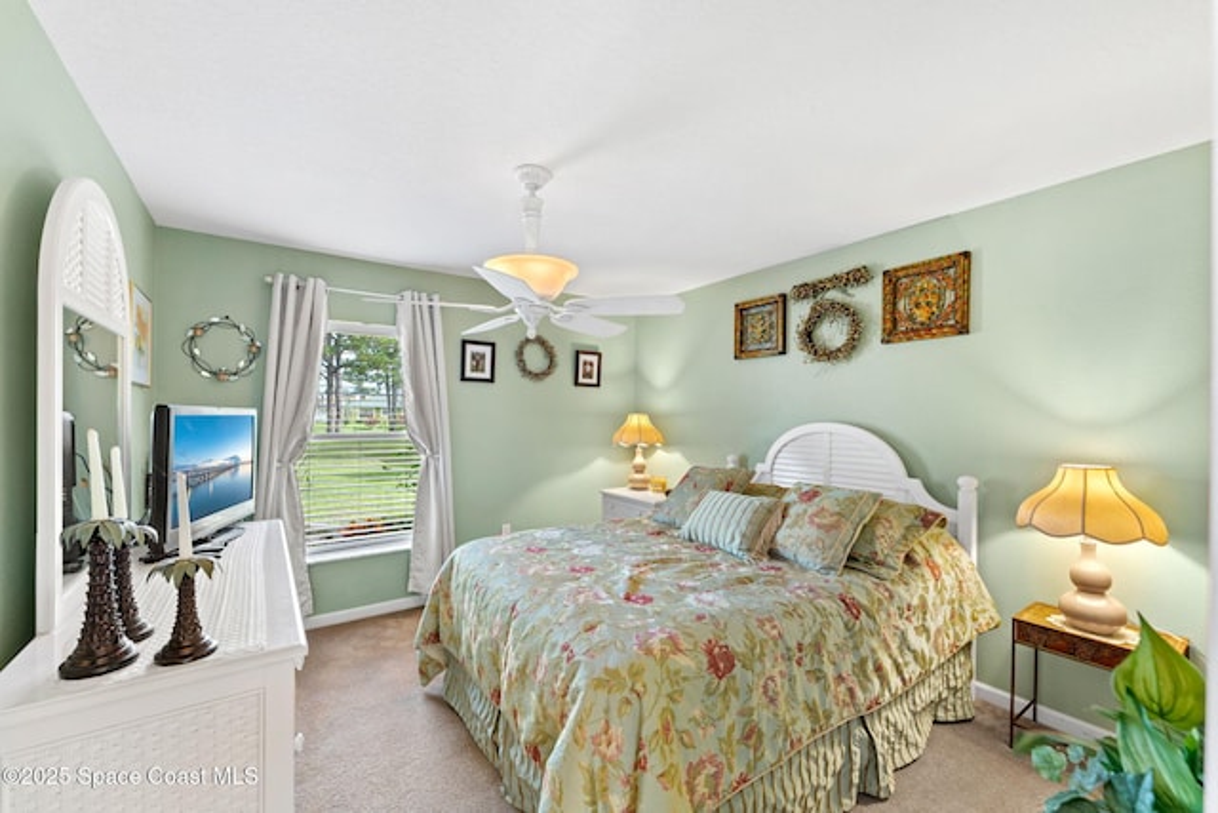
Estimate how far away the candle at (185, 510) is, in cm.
116.5
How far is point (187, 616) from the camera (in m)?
1.148
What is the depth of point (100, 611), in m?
1.107
